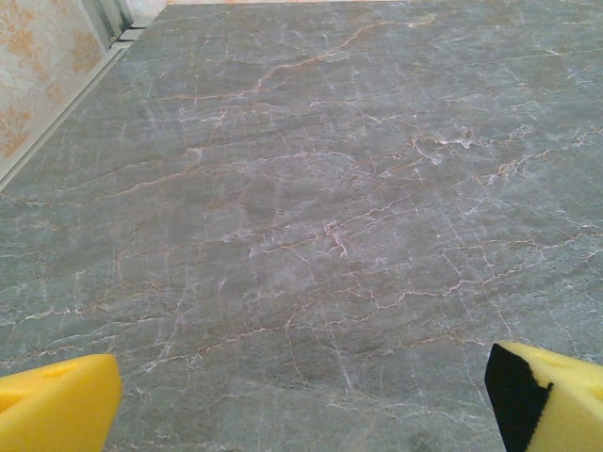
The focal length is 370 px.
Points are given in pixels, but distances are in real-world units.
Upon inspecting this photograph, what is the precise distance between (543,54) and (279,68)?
0.21 metres

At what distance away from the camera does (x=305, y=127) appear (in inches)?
10.16

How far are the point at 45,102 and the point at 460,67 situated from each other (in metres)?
0.39

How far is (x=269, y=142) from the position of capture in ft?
0.82

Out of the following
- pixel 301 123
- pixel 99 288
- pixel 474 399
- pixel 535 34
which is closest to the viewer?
pixel 474 399

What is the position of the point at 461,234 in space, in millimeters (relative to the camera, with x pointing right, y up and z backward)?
(85, -4, -192)

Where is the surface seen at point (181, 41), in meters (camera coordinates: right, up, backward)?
(-0.113, 0.180, -0.358)

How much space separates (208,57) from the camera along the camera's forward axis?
1.092 feet

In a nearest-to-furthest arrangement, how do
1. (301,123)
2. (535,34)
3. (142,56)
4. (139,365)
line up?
(139,365) < (301,123) < (535,34) < (142,56)

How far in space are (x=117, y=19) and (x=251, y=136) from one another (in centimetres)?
30.7

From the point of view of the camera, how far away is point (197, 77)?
1.028ft

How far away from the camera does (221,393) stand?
155 mm

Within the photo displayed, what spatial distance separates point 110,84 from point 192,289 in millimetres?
233

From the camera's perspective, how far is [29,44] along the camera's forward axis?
354 millimetres

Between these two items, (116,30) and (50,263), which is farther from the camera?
(116,30)

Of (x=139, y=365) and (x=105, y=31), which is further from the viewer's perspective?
(x=105, y=31)

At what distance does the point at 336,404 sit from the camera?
0.15 m

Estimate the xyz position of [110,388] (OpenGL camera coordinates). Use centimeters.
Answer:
(-4.6, -4.0, -9.2)

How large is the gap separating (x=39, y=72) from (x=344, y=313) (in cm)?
39.1

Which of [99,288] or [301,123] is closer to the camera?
[99,288]

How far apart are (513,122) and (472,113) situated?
0.03 meters

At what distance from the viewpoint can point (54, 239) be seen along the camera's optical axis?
216 mm

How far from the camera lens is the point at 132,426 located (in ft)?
0.49
